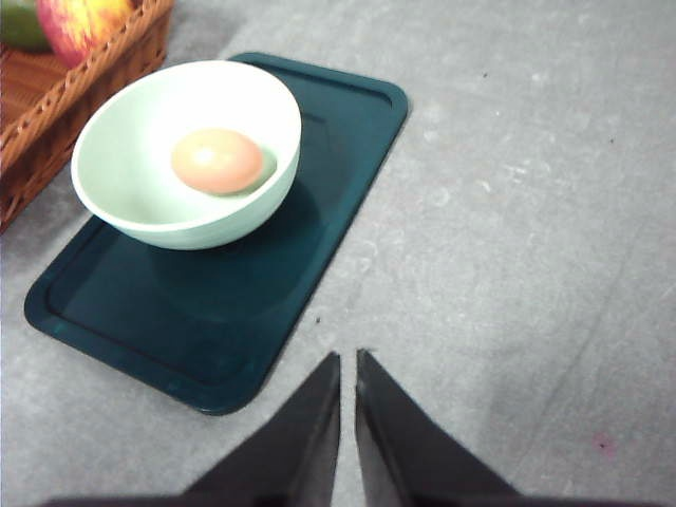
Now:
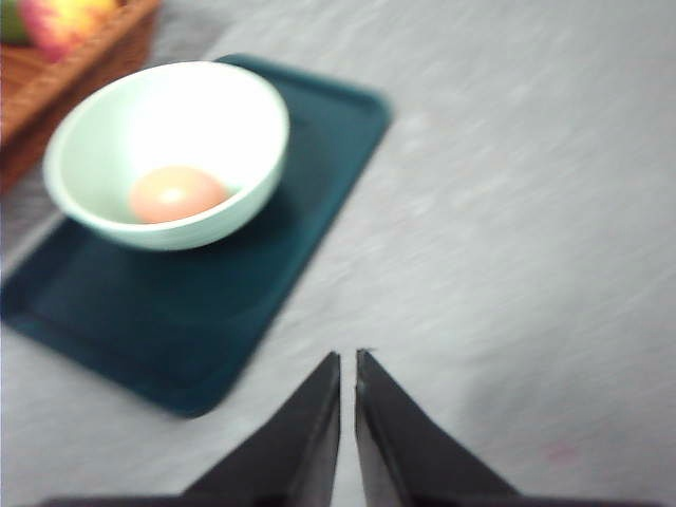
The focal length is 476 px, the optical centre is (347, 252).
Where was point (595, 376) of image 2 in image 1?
[627, 366]
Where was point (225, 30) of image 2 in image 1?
[239, 28]
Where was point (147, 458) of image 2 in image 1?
[179, 457]
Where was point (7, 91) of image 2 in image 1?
[29, 98]
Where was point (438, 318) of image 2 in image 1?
[464, 311]
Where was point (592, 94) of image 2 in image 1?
[614, 77]
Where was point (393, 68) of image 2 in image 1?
[409, 59]
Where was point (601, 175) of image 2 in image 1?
[627, 160]
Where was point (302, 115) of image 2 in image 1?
[318, 111]
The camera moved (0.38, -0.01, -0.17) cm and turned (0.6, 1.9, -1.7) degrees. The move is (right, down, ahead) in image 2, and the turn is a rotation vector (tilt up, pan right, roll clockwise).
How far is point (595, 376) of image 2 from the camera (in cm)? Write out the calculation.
Same point in image 1: (627, 366)
Lens distortion: small
Corrected for the turn = (627, 366) rotated by (-0.6, -1.9, 1.7) degrees = (603, 377)
Disparity in x = 603 - 595 = 8 px, too small to triangulate
Depth ≈ 26.3 cm
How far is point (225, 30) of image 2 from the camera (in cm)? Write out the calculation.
Same point in image 1: (239, 28)
Lens distortion: small
Corrected for the turn = (239, 28) rotated by (-0.6, -1.9, 1.7) degrees = (230, 29)
Disparity in x = 230 - 225 = 5 px, too small to triangulate
Depth ≈ 44.1 cm
